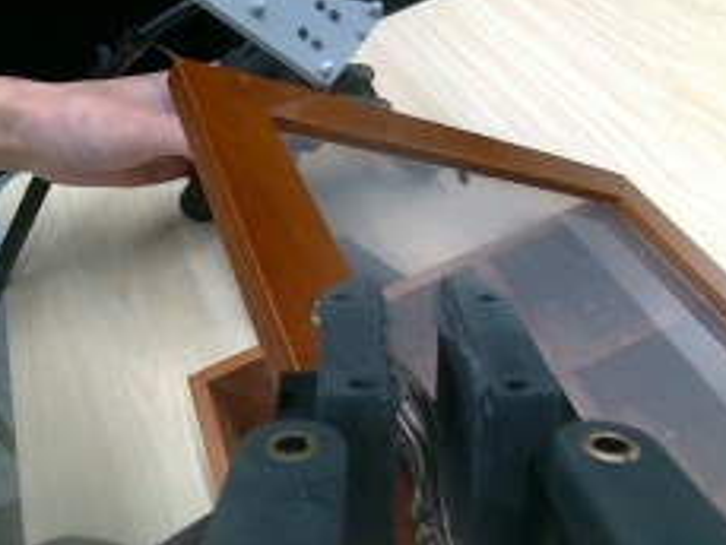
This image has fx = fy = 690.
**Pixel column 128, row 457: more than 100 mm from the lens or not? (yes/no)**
Yes.

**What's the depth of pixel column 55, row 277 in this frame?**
It's about 41.2 cm away.

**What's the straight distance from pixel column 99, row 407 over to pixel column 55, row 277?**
Around 11.0 cm, point to point.

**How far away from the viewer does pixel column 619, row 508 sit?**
Roughly 6.1 cm.

